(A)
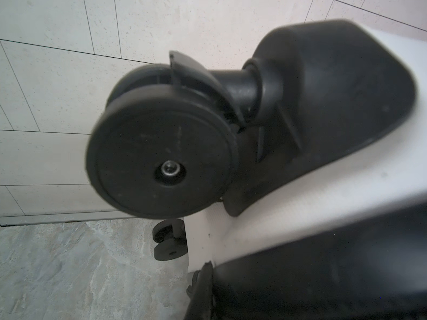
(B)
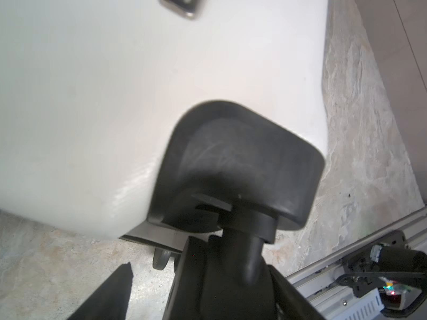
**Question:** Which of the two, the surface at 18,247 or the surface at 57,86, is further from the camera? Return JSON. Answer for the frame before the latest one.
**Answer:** {"estimate": "surface at 18,247"}

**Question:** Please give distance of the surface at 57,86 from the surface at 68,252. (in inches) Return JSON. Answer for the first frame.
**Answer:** {"estimate_in": 11.7}

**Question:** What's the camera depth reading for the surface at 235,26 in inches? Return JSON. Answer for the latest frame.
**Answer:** {"estimate_in": 2.8}

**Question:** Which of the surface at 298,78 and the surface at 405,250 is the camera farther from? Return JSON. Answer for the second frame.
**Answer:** {"estimate": "surface at 405,250"}

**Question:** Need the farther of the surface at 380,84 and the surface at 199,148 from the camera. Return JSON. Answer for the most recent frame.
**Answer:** {"estimate": "surface at 380,84"}

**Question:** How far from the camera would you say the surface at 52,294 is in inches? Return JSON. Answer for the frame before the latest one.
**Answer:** {"estimate_in": 12.2}

